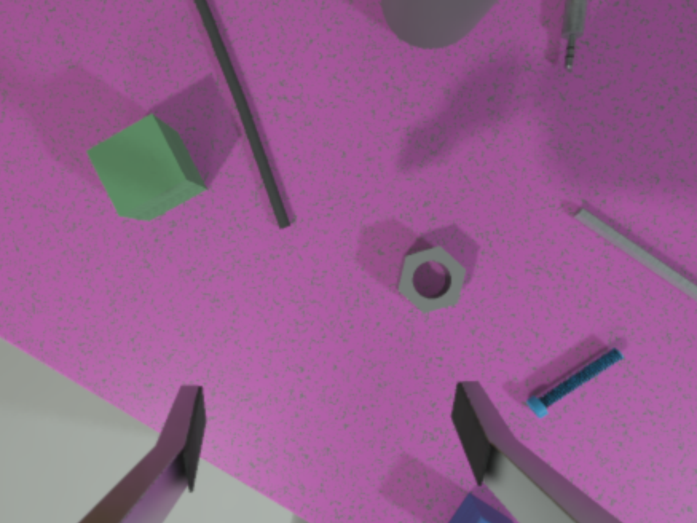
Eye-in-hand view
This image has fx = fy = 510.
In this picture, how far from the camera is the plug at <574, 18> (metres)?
About 0.223 m
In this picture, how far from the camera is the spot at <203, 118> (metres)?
About 0.232 m
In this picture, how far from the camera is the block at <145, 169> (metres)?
About 0.200 m
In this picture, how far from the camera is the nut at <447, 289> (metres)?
About 0.222 m
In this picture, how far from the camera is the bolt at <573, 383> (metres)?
About 0.228 m
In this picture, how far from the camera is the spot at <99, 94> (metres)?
About 0.231 m
